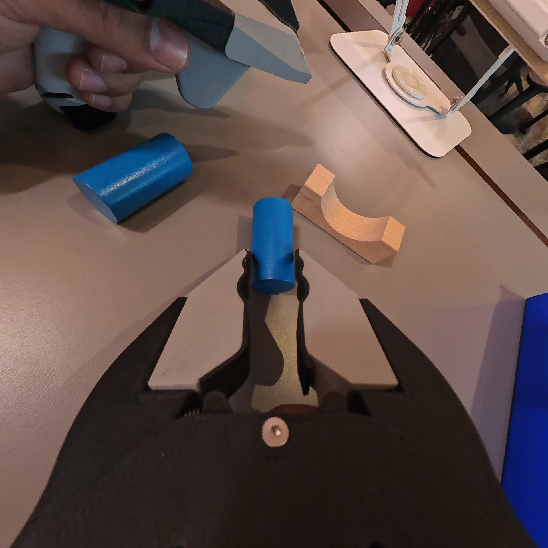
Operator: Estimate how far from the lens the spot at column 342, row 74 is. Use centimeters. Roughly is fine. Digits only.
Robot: 30
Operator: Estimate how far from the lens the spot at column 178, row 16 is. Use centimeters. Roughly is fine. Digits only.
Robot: 9
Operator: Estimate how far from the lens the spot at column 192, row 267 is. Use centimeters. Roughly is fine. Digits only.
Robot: 15
